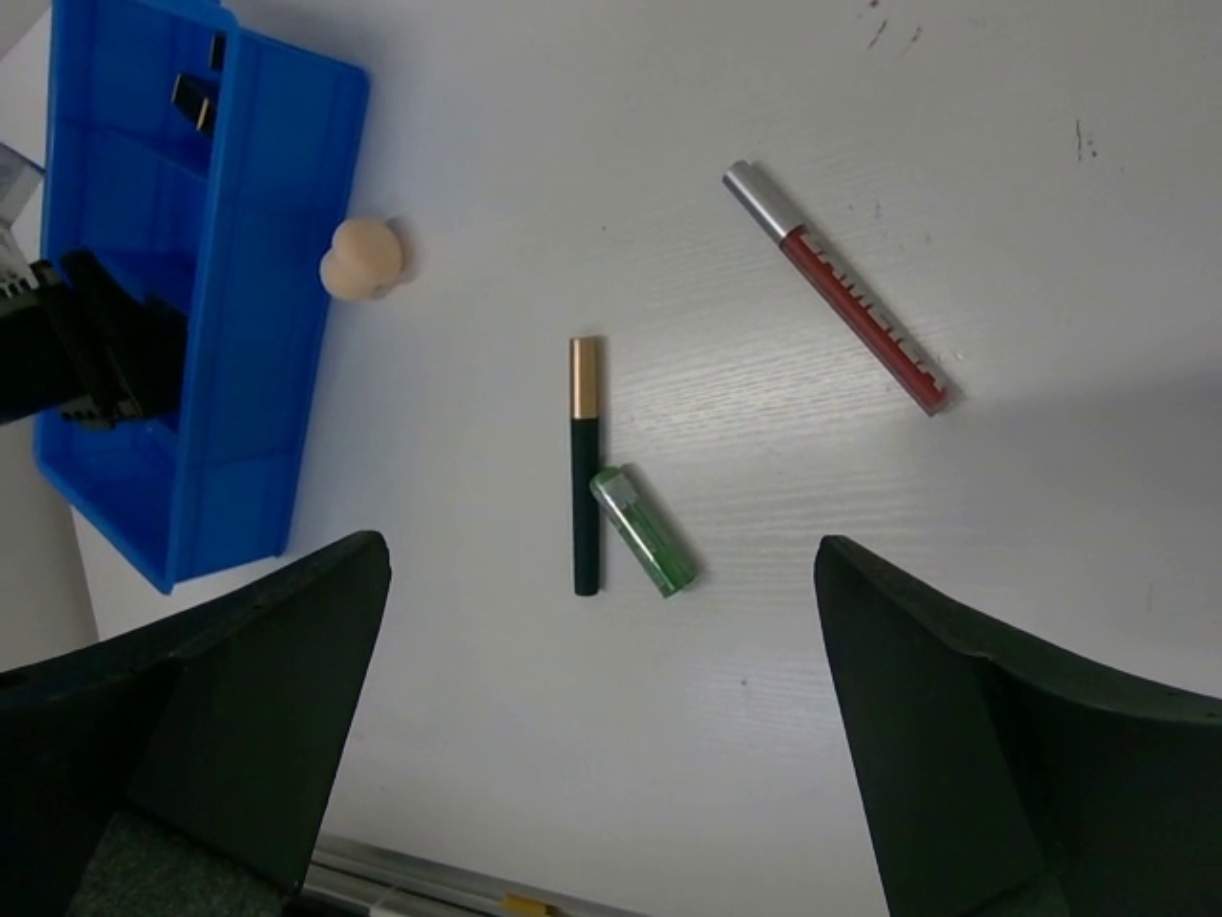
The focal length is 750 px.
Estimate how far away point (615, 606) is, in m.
0.387
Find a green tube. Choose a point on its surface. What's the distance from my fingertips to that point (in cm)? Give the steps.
Where the fingertips would meet: pixel (598, 549), depth ~ 14.9 cm
Green tube: pixel (634, 516), depth ~ 35.7 cm
Ahead = object depth - fingertip depth = 35.7 - 14.9 = 20.8 cm
Right of the fingertips ~ 0.9 cm
Down from the fingertips ~ 1.1 cm
Total distance = sqrt(ahead**2 + right**2 + down**2) = sqrt(20.8**2 + 0.9**2 + 1.1**2) = 20.8 cm
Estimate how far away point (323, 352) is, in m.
0.486
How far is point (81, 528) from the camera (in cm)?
72.8
